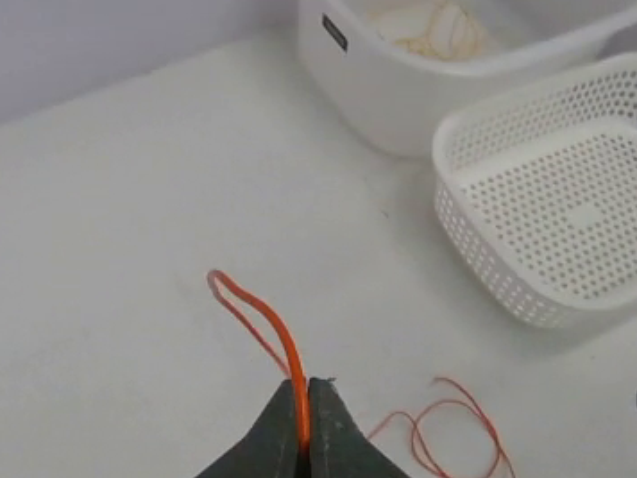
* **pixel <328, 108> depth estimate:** 79.6 centimeters
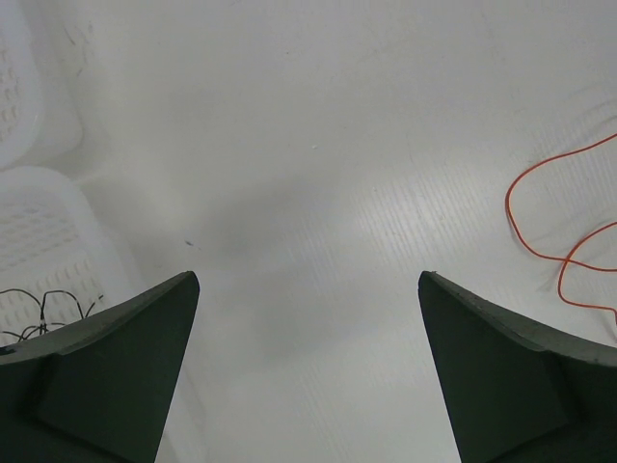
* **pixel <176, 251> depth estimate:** 32.7 centimeters
